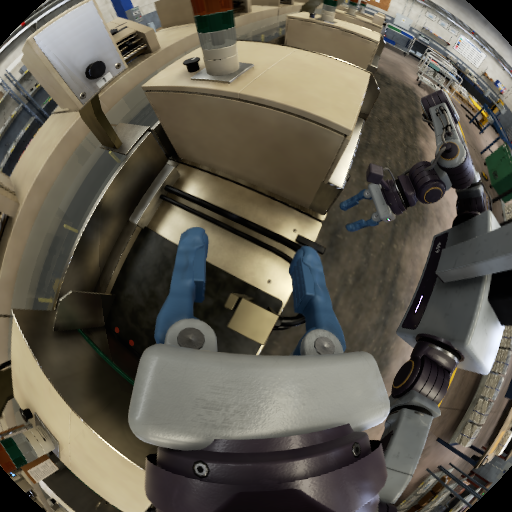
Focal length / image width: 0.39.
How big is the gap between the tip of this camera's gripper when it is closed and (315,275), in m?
0.042

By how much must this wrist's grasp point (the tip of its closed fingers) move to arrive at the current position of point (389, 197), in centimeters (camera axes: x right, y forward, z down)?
(23.5, 15.9, -9.9)

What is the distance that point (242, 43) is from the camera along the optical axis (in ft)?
1.325

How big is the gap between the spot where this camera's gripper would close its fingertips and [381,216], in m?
0.300

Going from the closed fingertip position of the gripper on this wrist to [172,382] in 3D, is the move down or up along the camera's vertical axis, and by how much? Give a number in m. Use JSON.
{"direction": "down", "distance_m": 0.030}

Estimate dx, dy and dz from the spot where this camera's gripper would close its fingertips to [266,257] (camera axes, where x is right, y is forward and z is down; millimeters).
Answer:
(37, 516, 7)

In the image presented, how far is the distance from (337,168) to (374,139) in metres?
2.065

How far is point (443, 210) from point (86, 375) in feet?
10.049

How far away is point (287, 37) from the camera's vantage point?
2.405 feet

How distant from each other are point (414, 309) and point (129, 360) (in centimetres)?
82.7

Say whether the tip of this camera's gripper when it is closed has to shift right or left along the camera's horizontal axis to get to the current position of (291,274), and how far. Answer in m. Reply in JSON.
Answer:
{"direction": "right", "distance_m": 0.025}

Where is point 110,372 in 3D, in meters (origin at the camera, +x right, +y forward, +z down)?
(-0.416, 0.394, 0.333)

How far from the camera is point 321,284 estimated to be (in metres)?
0.104

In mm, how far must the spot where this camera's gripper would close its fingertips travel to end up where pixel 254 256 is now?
517

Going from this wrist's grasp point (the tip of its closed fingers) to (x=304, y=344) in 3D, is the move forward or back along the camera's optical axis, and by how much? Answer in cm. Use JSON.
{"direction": "back", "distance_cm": 5.4}

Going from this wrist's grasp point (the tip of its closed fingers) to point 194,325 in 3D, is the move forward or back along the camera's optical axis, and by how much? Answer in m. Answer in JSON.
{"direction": "back", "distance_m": 0.058}

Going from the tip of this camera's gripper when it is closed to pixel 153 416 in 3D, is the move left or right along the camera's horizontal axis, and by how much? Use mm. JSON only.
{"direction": "left", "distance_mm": 18}

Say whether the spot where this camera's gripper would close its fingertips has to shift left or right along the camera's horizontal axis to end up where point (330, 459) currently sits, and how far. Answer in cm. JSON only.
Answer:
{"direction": "right", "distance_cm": 1.7}

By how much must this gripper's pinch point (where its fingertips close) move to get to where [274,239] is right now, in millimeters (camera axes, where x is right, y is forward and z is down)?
(60, 487, -48)

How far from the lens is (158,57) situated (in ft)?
2.088
